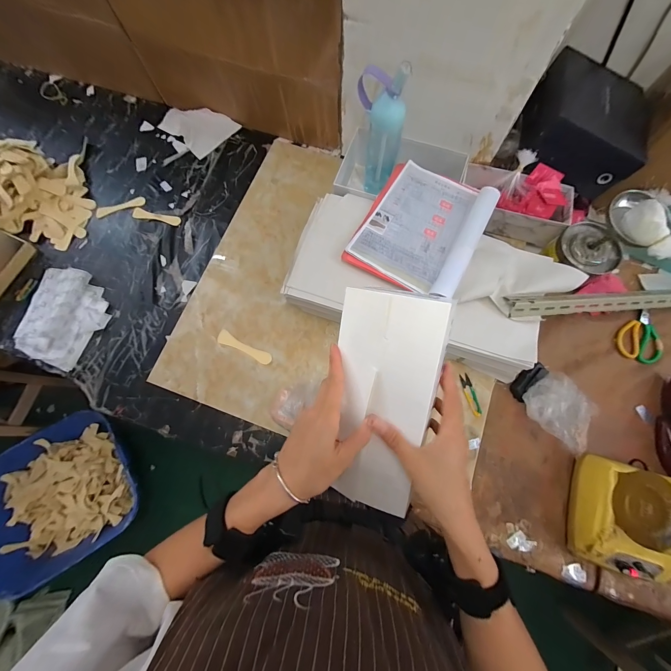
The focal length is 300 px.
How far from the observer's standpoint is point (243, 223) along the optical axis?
84.1cm

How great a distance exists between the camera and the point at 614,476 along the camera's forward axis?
603 millimetres

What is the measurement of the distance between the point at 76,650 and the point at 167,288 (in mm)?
759

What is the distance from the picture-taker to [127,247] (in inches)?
33.88

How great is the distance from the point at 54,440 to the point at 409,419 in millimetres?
1672

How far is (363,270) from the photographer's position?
2.199 ft

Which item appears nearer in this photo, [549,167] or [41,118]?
[549,167]

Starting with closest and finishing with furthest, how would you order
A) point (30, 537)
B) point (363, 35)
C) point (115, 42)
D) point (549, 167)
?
point (363, 35), point (549, 167), point (115, 42), point (30, 537)

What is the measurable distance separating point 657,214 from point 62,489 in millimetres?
2070

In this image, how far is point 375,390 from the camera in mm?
307

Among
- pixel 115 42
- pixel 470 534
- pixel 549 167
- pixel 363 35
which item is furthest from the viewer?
pixel 115 42

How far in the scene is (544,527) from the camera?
64.1 centimetres

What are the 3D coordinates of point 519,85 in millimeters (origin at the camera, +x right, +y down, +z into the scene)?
(374, -507, 599)

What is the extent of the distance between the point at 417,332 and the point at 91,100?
142.0cm

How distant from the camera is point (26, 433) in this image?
126.1 centimetres

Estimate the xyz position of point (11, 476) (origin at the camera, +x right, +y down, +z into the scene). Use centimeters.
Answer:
(-141.9, 61.6, 129.0)

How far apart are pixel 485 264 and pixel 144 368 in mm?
846

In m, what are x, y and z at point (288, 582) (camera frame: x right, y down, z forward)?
(-0.041, 0.214, 0.256)

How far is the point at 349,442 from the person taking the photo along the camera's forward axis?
0.30 m

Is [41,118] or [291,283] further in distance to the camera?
[41,118]

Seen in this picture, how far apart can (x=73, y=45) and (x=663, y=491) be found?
190.9 centimetres

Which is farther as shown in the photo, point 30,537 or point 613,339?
point 30,537

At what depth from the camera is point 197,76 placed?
88.0 cm
